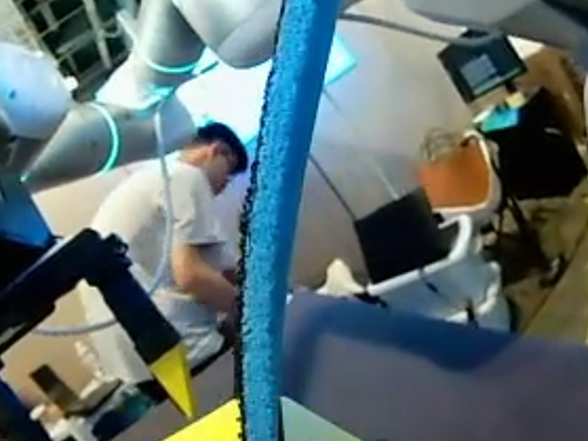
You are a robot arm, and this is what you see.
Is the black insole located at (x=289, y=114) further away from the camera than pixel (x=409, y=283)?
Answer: No.
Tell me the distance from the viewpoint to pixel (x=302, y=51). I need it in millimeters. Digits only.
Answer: 64
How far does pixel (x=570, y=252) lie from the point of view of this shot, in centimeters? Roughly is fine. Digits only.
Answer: 173
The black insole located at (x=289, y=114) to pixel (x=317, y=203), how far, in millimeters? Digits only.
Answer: 2181
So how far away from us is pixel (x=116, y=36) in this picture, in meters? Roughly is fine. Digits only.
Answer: 6.13
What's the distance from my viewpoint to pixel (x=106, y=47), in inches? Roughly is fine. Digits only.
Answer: 245
